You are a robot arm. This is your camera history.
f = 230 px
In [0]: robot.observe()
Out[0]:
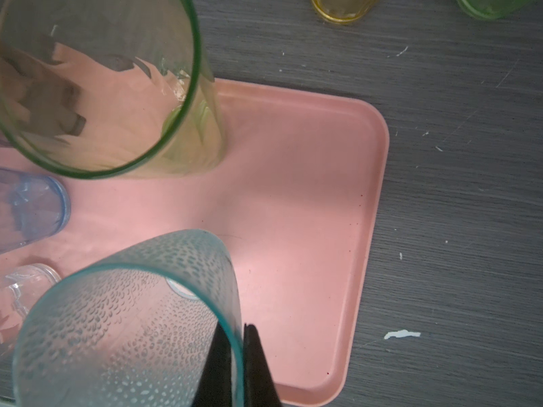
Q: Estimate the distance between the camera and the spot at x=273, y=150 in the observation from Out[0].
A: About 21.7 centimeters.
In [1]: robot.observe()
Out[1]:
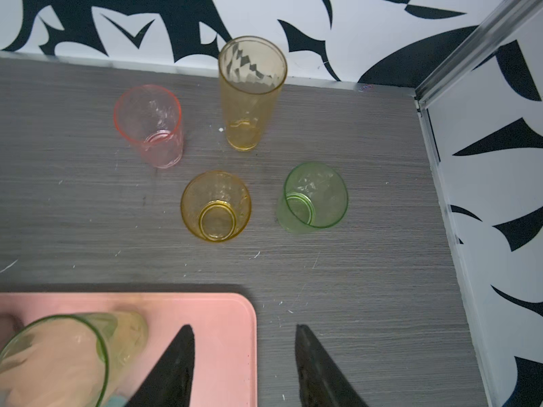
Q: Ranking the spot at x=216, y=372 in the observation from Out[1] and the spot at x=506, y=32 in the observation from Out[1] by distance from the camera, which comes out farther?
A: The spot at x=506, y=32 in the observation from Out[1].
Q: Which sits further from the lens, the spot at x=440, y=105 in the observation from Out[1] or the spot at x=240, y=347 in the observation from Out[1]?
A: The spot at x=440, y=105 in the observation from Out[1].
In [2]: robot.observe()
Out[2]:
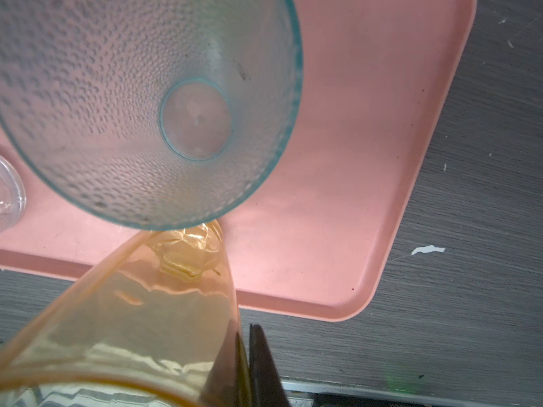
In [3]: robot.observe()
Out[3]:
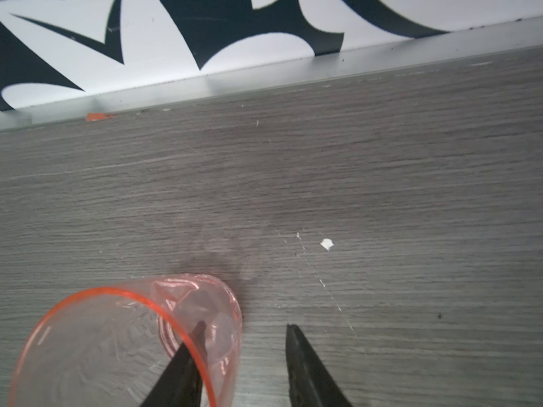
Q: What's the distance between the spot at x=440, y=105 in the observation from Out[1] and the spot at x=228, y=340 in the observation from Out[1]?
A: About 60.0 centimeters.
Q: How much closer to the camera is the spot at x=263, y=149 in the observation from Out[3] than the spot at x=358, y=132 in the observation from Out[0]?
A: 4.5 centimeters.
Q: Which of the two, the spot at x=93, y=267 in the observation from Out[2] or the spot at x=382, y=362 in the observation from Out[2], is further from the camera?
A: The spot at x=382, y=362 in the observation from Out[2].
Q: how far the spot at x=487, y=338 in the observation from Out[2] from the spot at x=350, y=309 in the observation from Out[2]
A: About 17.4 centimeters.
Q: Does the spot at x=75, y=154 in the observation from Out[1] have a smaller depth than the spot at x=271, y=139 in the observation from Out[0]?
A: No.
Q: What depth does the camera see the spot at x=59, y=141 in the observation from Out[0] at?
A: About 9.2 centimeters.
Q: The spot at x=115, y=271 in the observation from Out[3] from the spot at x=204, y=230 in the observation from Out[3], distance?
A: About 8.2 centimeters.
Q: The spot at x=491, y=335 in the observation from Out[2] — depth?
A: About 27.1 centimeters.
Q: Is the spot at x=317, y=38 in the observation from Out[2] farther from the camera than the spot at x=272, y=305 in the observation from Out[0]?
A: No.
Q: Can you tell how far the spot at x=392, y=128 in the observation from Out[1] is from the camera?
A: About 47.5 centimeters.
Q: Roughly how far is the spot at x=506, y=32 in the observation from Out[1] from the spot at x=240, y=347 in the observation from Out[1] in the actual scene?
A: About 61.7 centimeters.
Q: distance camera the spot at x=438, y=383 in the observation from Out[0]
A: About 23.8 centimeters.
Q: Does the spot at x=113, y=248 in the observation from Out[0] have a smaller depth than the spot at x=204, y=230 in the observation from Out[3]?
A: No.
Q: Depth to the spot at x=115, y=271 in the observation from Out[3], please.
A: About 17.2 centimeters.
